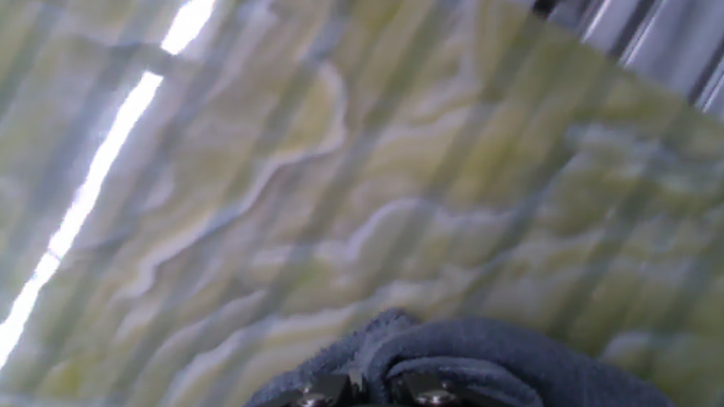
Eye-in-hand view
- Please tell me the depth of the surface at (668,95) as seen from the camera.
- ~11.2 inches.
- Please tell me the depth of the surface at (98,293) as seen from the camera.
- ~12.3 inches.
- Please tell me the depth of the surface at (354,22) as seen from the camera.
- ~11.8 inches.
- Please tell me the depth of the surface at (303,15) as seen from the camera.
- ~11.9 inches.
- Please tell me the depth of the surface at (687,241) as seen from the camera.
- ~11.2 inches.
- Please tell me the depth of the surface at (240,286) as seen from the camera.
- ~12.1 inches.
